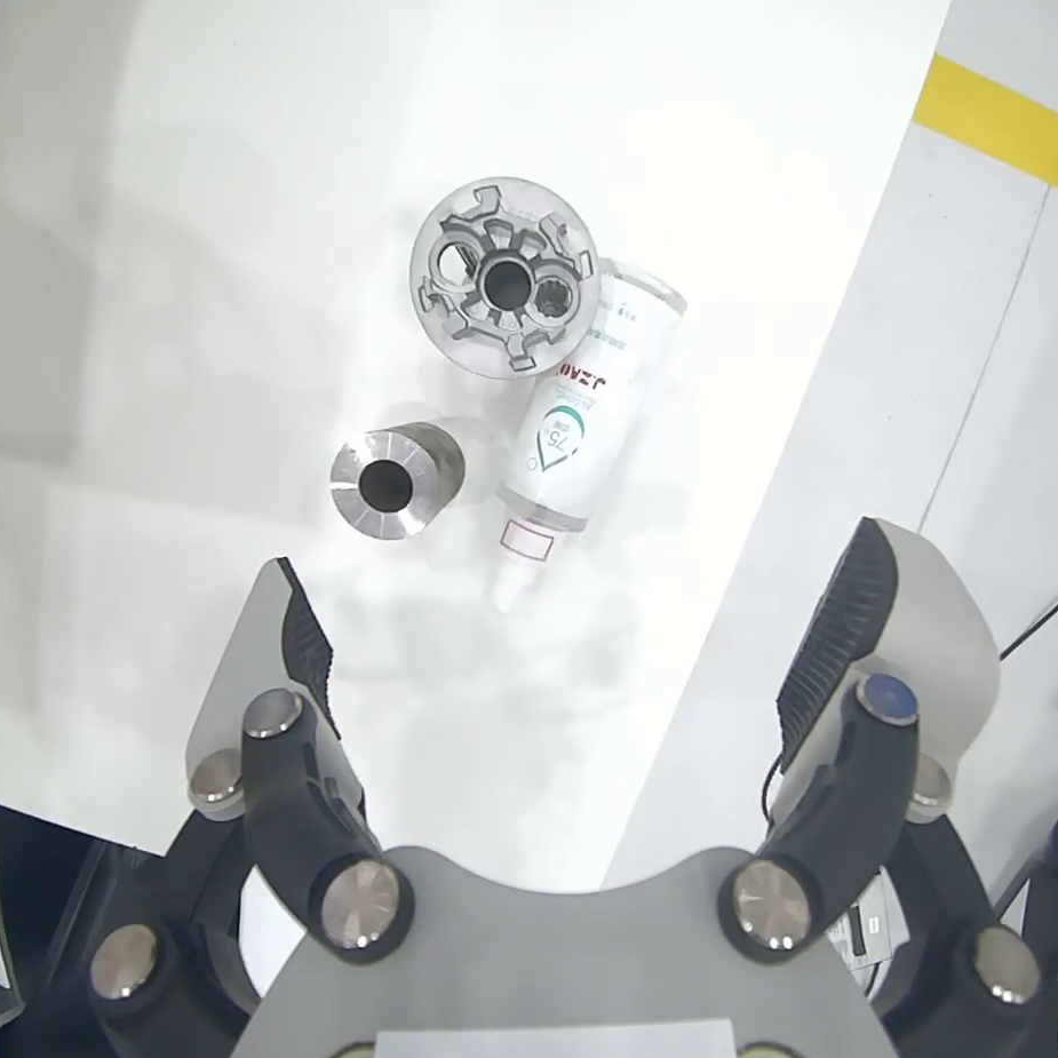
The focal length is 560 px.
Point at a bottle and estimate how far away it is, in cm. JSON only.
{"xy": [588, 415], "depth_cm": 20.4}
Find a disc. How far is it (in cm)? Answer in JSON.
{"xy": [508, 284], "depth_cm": 17.0}
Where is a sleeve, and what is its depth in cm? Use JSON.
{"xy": [397, 475], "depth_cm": 19.5}
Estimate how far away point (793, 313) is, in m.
0.229
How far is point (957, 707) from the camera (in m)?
0.076
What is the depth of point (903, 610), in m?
0.078
